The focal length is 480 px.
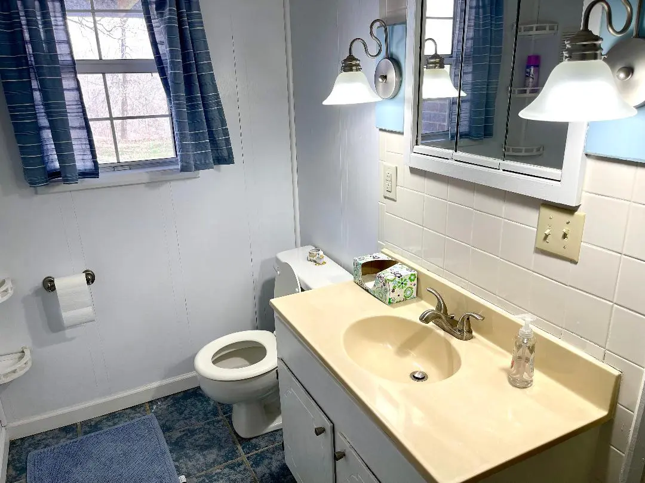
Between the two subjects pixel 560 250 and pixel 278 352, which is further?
pixel 278 352

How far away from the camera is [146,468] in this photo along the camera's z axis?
6.79 feet

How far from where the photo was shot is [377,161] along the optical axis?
5.97ft

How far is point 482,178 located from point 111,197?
5.52 feet

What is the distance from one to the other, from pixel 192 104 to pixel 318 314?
118 cm

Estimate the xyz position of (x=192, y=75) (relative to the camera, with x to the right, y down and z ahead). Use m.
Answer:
(-0.58, -0.74, 2.11)

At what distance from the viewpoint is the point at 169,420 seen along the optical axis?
2379mm

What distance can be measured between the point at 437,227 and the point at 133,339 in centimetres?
169

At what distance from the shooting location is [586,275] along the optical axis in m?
1.11

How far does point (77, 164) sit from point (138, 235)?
1.38 ft

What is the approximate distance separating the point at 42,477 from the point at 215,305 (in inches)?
41.8

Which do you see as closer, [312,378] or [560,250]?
[560,250]

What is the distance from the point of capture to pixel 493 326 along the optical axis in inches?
54.1

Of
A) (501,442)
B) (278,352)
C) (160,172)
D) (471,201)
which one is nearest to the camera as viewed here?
(501,442)

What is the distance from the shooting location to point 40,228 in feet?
6.94

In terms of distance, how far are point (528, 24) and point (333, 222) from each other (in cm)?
126

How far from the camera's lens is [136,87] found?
2.25 meters

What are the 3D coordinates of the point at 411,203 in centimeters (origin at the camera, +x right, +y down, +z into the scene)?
(31, -13, 165)

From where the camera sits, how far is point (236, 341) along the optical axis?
2359 millimetres

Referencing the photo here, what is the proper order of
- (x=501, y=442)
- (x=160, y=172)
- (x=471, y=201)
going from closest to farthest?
(x=501, y=442), (x=471, y=201), (x=160, y=172)

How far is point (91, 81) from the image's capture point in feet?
7.09

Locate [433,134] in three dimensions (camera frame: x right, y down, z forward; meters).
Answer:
(0.35, -0.34, 1.50)

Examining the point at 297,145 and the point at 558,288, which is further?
the point at 297,145
